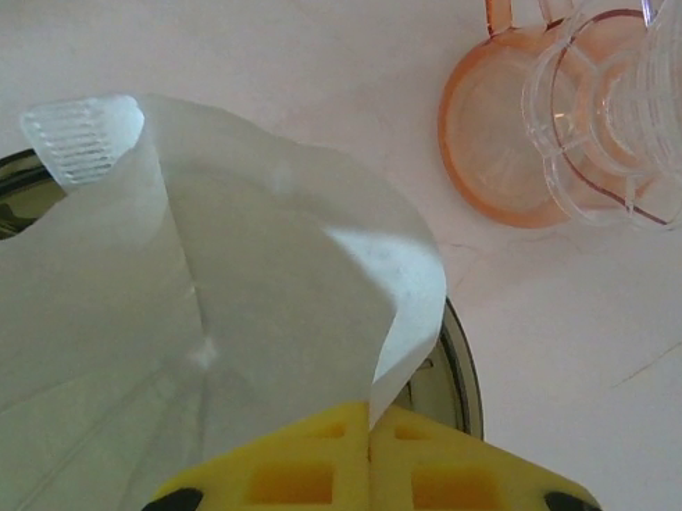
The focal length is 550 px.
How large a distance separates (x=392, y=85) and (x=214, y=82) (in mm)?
88

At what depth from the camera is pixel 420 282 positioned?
0.301ft

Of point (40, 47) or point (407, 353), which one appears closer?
point (407, 353)

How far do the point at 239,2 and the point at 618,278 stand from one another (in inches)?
10.23

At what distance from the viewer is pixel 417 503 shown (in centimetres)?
7.1

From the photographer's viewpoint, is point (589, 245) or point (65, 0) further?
point (589, 245)

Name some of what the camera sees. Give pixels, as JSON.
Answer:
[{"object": "orange see-through cup", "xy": [492, 154]}, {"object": "coffee filter", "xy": [199, 318]}]

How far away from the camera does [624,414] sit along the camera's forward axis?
1.075ft

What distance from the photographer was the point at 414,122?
0.923 feet

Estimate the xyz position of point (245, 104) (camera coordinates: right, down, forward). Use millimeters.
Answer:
(-46, -73, 262)

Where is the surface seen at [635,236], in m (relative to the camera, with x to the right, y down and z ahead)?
(0.177, -0.011, 0.318)

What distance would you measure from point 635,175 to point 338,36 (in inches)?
6.03

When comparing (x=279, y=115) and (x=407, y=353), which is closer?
(x=407, y=353)

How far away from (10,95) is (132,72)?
52mm

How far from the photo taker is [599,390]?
322 millimetres

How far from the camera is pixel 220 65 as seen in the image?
258 mm

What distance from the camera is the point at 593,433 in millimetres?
324

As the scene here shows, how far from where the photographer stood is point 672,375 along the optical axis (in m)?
0.333
